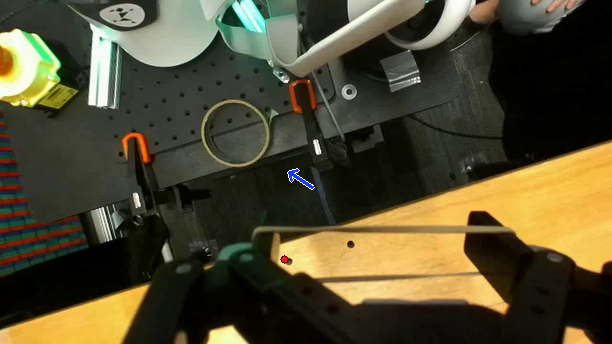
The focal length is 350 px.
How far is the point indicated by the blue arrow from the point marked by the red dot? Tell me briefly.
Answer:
roughly 87.9 cm
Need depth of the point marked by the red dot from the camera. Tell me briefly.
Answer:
About 45.3 cm from the camera.
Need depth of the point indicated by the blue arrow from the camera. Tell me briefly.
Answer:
It's 132.3 cm away.
